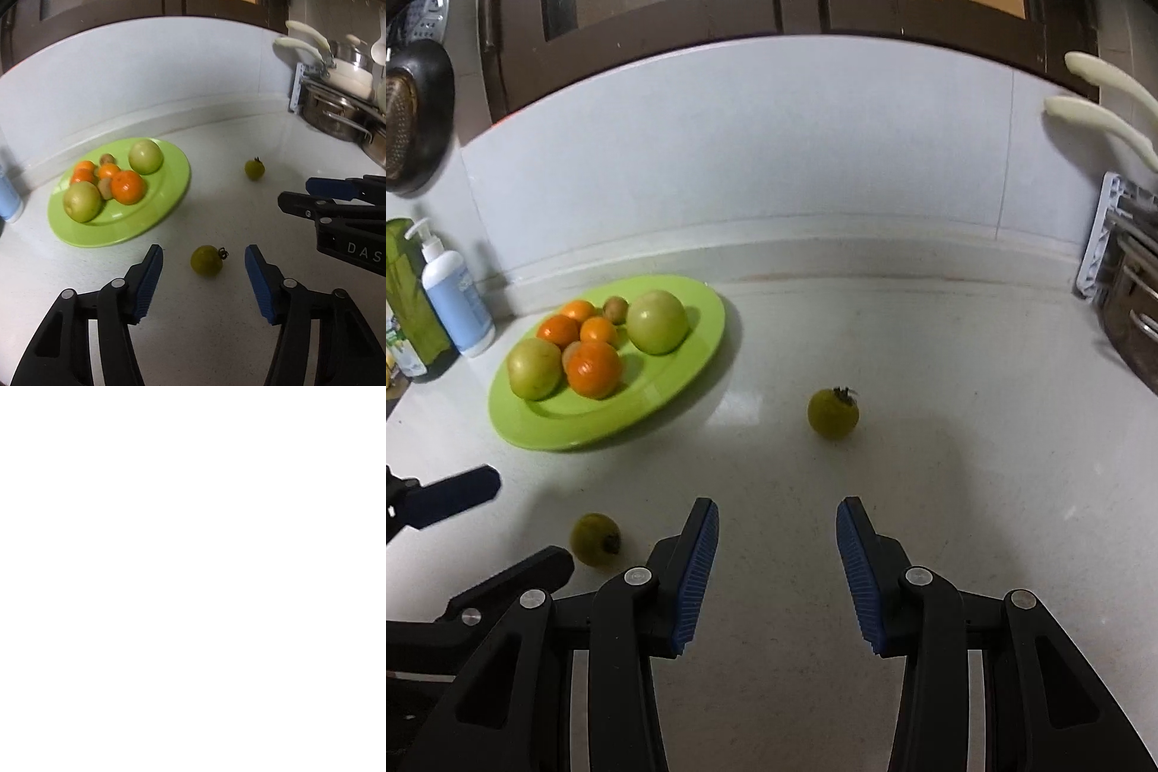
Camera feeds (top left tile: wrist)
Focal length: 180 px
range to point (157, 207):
0.198 m
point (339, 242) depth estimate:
0.064 m
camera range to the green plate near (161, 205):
0.199 m
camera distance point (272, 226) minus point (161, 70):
-0.091 m
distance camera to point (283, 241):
0.174 m
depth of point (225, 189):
0.235 m
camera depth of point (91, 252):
0.176 m
